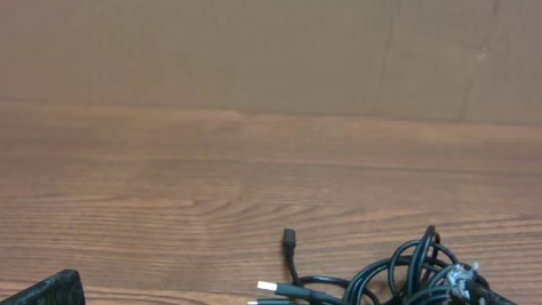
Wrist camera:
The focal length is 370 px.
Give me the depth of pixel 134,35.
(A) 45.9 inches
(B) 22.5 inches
B
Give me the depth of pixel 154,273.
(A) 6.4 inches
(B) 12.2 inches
B
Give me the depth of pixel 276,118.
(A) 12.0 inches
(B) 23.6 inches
B
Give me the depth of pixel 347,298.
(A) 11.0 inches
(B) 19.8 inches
A
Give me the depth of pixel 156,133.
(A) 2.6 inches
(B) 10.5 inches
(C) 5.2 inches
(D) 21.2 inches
D
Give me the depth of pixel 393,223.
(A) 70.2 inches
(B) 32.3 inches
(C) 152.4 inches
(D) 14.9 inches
D
